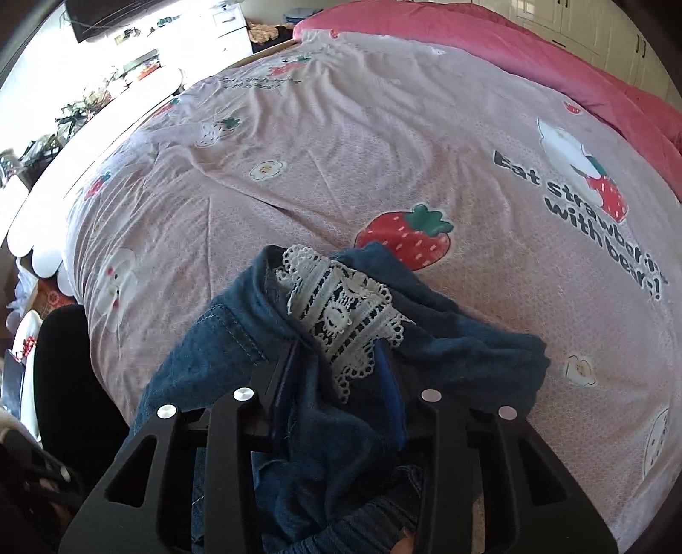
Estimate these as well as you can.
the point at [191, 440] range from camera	0.06 m
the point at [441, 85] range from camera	0.28 m
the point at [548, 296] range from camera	0.14 m
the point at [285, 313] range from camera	0.12 m
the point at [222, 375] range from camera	0.11 m
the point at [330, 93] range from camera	0.29 m
